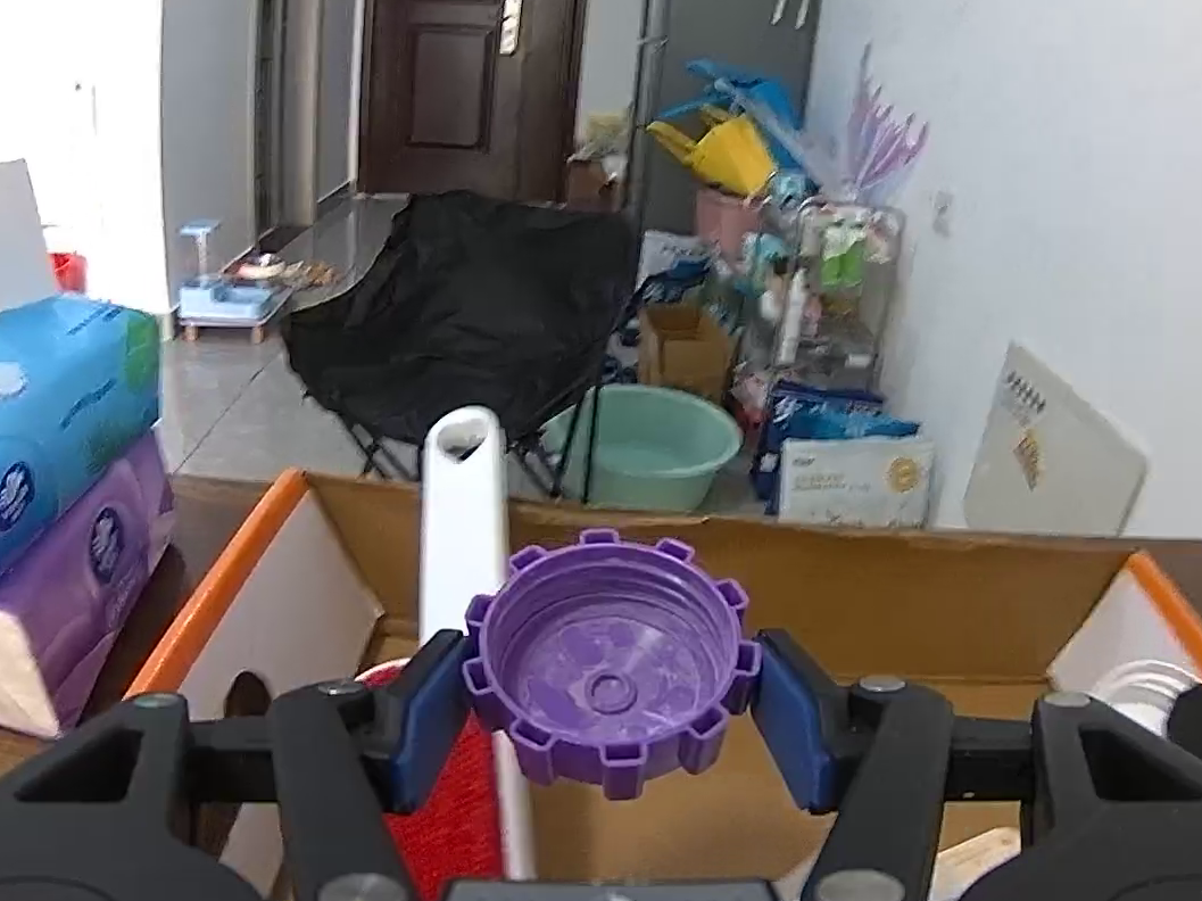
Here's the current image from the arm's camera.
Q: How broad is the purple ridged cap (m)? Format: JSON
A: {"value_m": 0.045}
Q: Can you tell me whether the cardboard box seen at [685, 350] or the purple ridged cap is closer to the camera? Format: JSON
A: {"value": "purple ridged cap"}
